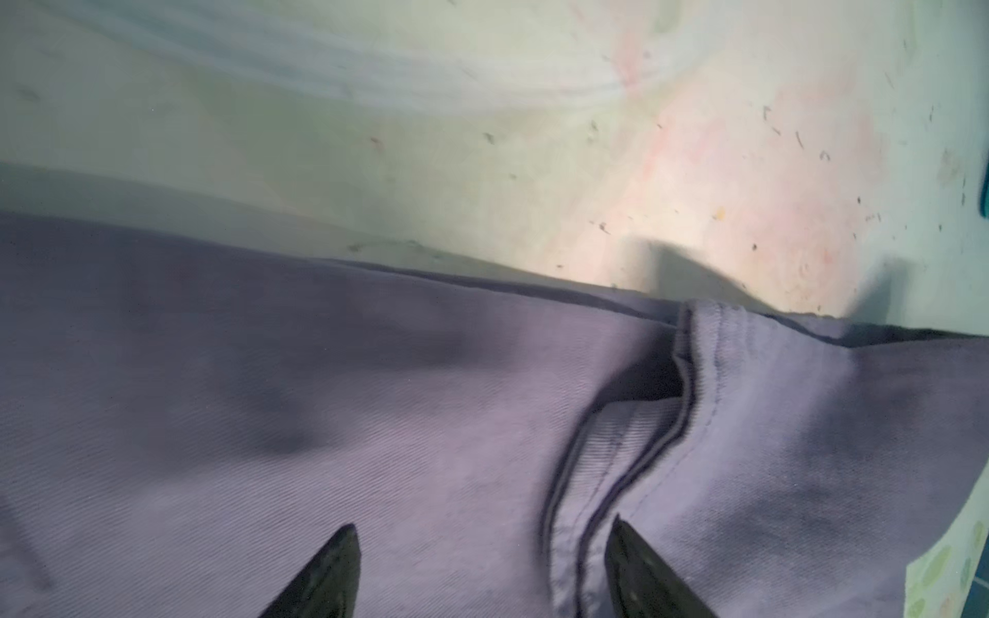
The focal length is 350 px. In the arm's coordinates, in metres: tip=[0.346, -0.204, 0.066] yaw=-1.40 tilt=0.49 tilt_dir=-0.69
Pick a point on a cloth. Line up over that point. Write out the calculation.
Cloth: at (242, 400)
Where the gripper would land: (446, 443)
Offset right in the image ≈ -0.066 m
Offset up in the image ≈ 0.024 m
Image right, in the arm's axes = (cos(yaw), sin(yaw)) = (cos(-1.40), sin(-1.40)) = (0.170, -0.985)
Image up, in the arm's axes = (-sin(yaw), cos(yaw)) = (0.985, 0.170)
Move = offset right · image right + offset up · image up = -0.066 · (0.170, -0.985) + 0.024 · (0.985, 0.170) = (0.012, 0.069) m
Target = tip + move = (0.346, -0.204) + (0.012, 0.069) = (0.358, -0.135) m
Length of the move = √(0.012² + 0.069²) = 0.070 m
Lined up already (within 0.02 m)? 0.070 ≥ 0.02, so no
